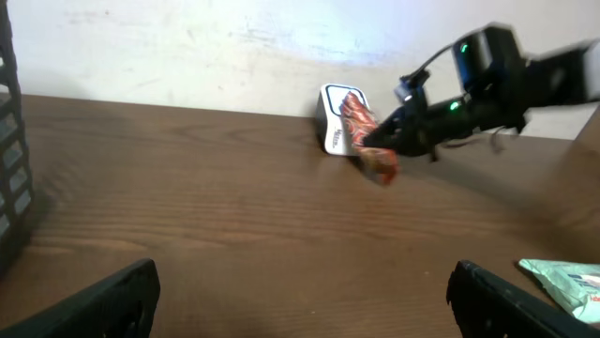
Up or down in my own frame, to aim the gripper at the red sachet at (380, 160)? Go down.
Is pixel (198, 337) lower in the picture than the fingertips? Yes.
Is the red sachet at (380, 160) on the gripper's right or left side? I'm going with right.
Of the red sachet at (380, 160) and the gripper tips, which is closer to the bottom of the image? The gripper tips are nearer the bottom of the image than the red sachet at (380, 160).
